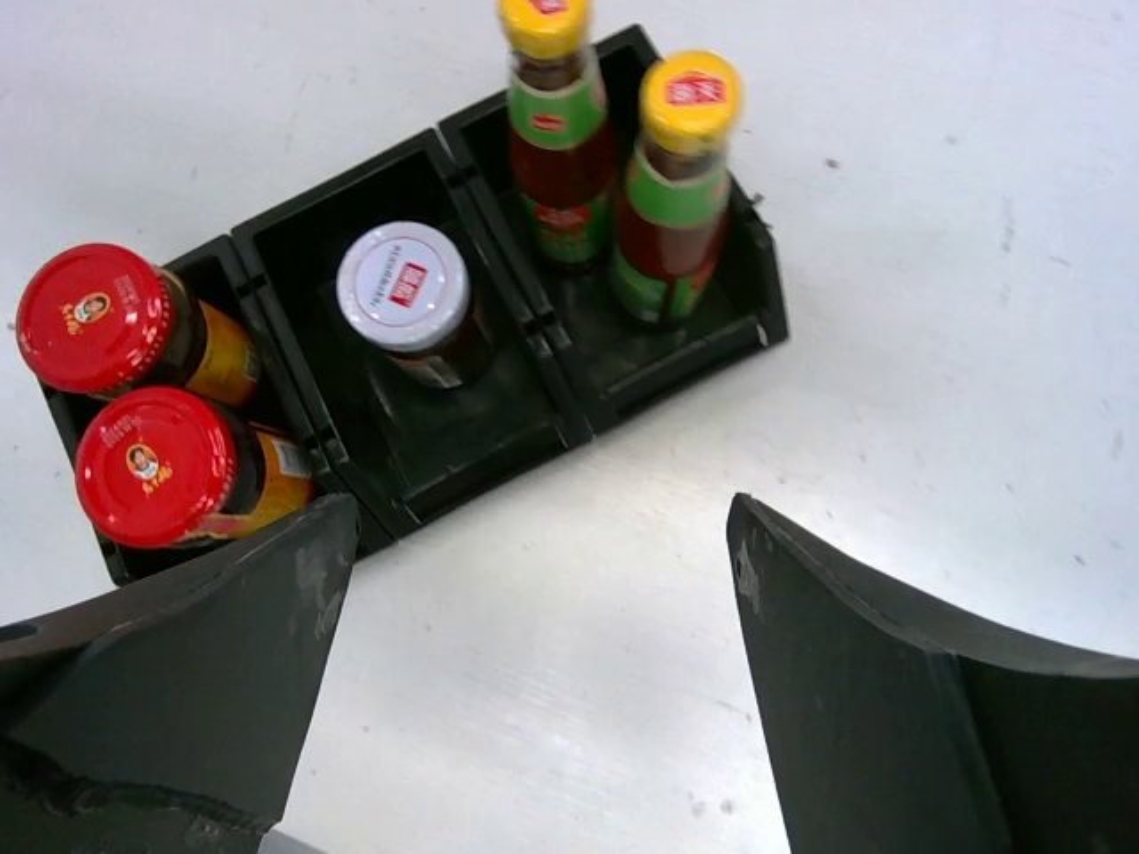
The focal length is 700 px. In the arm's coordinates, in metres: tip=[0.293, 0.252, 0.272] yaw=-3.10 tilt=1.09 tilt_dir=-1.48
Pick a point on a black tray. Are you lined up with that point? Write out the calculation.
Black tray: pixel (417, 449)
Spot straight below the gripper: (598, 555)
Gap right in the picture: about -0.107 m
Gap up in the picture: about 0.061 m
Picture right, in the arm's axes = (cos(yaw), sin(yaw)) = (cos(-3.10), sin(-3.10)) = (-0.999, -0.042)
Picture up, in the arm's axes = (-sin(yaw), cos(yaw)) = (0.042, -0.999)
Move = gap right * picture right + gap up * picture up = -0.107 * (-0.999, -0.042) + 0.061 * (0.042, -0.999) = (0.109, -0.056) m
New position = tip + move = (0.293, 0.252) + (0.109, -0.056) = (0.402, 0.196) m
Distance to move = sqrt(0.109^2 + (-0.056)^2) = 0.123 m
Lined up (within 0.02 m)? 0.123 >= 0.02, so no
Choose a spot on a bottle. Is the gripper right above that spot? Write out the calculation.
Bottle: pixel (678, 182)
Spot straight below the gripper: (598, 555)
Gap right in the picture: about 0.038 m
Gap up in the picture: about 0.133 m
Picture right, in the arm's axes = (cos(yaw), sin(yaw)) = (cos(-3.10), sin(-3.10)) = (-0.999, -0.042)
Picture up, in the arm's axes = (-sin(yaw), cos(yaw)) = (0.042, -0.999)
Move = gap right * picture right + gap up * picture up = 0.038 * (-0.999, -0.042) + 0.133 * (0.042, -0.999) = (-0.032, -0.134) m
New position = tip + move = (0.293, 0.252) + (-0.032, -0.134) = (0.261, 0.118) m
Distance to move = sqrt((-0.032)^2 + (-0.134)^2) = 0.138 m
Lined up (within 0.02 m)? 0.138 >= 0.02, so no
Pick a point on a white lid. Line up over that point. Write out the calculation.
White lid: pixel (401, 280)
Spot straight below the gripper: (598, 555)
Gap right in the picture: about -0.088 m
Gap up in the picture: about 0.123 m
Picture right, in the arm's axes = (cos(yaw), sin(yaw)) = (cos(-3.10), sin(-3.10)) = (-0.999, -0.042)
Picture up, in the arm's axes = (-sin(yaw), cos(yaw)) = (0.042, -0.999)
Move = gap right * picture right + gap up * picture up = -0.088 * (-0.999, -0.042) + 0.123 * (0.042, -0.999) = (0.093, -0.119) m
New position = tip + move = (0.293, 0.252) + (0.093, -0.119) = (0.386, 0.133) m
Distance to move = sqrt(0.093^2 + (-0.119)^2) = 0.151 m
Lined up before moving (within 0.02 m)? 0.151 >= 0.02, so no
